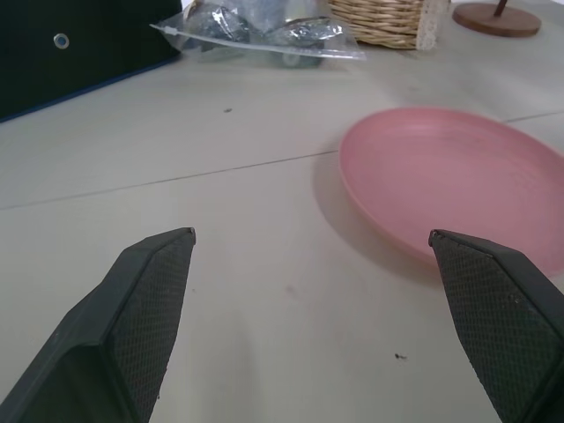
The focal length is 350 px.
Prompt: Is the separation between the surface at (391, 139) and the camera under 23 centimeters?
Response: no

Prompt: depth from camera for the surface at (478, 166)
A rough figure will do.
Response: ~31 centimeters

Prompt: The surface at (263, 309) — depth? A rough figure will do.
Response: ~21 centimeters

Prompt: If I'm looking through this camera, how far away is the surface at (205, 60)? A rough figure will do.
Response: ~45 centimeters

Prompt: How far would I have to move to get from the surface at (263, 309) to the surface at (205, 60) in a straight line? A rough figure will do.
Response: ~37 centimeters

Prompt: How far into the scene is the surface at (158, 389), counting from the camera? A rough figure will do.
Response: ~7 centimeters

